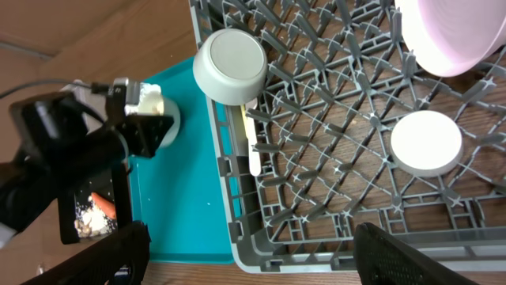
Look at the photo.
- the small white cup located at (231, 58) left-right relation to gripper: left
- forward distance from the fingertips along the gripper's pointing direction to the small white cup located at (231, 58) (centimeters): 31.4
